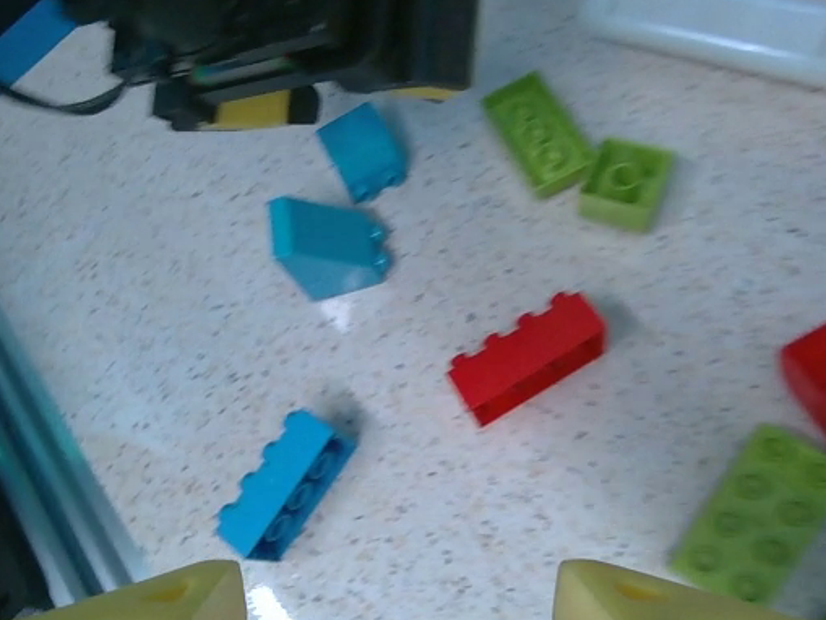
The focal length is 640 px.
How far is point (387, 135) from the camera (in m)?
0.314
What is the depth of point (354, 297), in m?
0.318
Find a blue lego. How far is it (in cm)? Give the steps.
Pixel: (305, 461)
Edge pixels: (239, 551), (327, 425)
Apparent size = √((327 − 239)² + (551 − 425)²) = 154 px
Real size ≈ 6.2 cm
Depth = focal length × real size / apparent size = 640 × 6.2 / 154 = 25.8 cm
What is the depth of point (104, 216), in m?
0.386
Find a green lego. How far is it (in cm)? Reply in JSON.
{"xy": [773, 499], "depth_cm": 22.1}
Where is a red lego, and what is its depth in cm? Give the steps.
Pixel: (557, 341)
Edge pixels: (461, 396), (598, 313)
Apparent size = √((598 − 461)² + (396 − 313)²) = 160 px
Real size ≈ 6.3 cm
Depth = focal length × real size / apparent size = 640 × 6.3 / 160 = 25.2 cm
